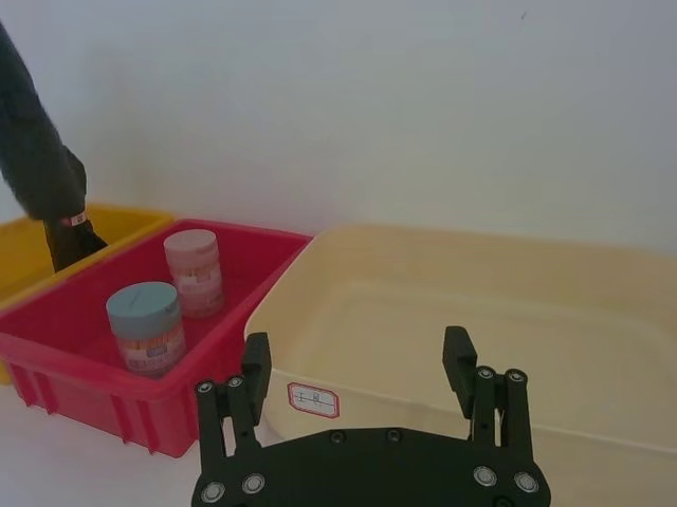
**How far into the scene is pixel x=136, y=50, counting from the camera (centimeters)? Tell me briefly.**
Estimated at 44.8 cm.

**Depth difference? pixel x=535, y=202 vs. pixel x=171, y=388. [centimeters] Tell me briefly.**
Around 15.0 cm deeper.

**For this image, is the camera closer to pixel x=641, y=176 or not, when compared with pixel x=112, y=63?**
yes

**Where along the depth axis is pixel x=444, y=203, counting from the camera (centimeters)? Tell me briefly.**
41.9 cm, roughly.

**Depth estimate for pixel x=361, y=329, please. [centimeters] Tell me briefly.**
41.7 cm.

